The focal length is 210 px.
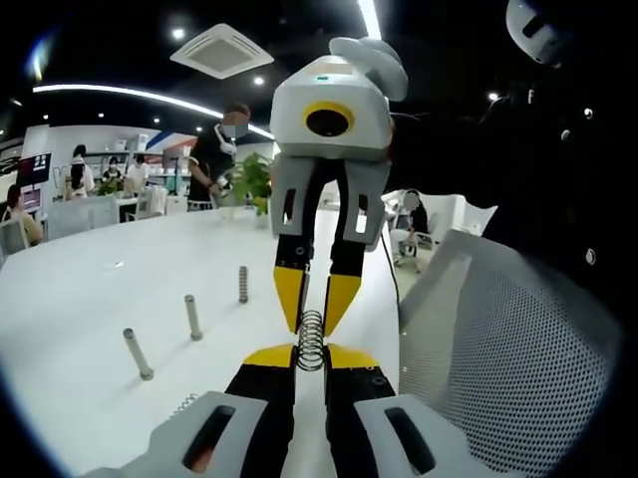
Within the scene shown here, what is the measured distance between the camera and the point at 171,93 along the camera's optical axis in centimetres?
240.7

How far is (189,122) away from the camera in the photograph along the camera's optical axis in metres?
3.65

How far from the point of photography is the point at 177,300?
278 mm

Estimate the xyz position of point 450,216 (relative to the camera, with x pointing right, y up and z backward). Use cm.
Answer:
(291.6, 64.3, -387.6)

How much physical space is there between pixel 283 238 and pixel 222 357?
0.16m

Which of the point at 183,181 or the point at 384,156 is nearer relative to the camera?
the point at 384,156

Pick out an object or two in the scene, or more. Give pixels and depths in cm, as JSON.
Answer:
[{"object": "metal pins", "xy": [192, 317], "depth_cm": 20.0}]

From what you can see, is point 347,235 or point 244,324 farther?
point 244,324

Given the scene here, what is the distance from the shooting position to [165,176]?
3.38 metres

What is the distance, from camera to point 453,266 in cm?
27.0

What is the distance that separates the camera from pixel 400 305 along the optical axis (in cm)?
36.0

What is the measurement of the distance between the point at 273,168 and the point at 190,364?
20.9 cm

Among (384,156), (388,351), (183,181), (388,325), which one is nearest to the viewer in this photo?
(384,156)

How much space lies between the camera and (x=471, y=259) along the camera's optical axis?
0.24m

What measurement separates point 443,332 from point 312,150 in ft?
0.82

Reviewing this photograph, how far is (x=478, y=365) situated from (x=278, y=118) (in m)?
0.25

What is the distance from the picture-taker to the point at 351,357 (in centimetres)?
8.9

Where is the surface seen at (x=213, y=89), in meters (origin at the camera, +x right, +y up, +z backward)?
(-1.836, 2.845, -2.697)
